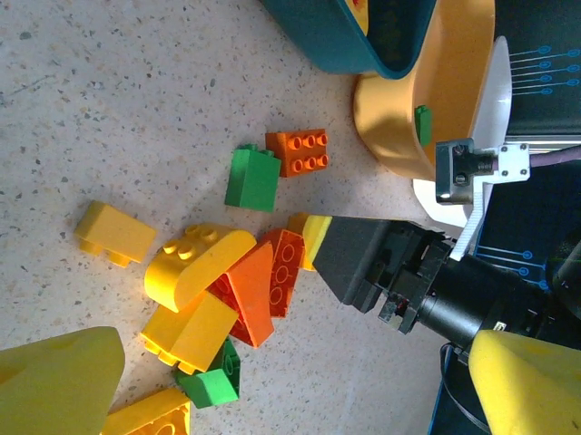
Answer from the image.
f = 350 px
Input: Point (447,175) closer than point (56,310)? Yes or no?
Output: No.
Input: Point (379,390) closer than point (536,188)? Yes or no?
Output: Yes.
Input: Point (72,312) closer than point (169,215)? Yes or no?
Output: Yes.
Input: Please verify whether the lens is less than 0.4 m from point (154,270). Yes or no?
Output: Yes.
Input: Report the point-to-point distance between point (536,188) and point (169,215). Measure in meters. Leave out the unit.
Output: 0.842
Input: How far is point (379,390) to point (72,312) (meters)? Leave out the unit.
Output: 0.422
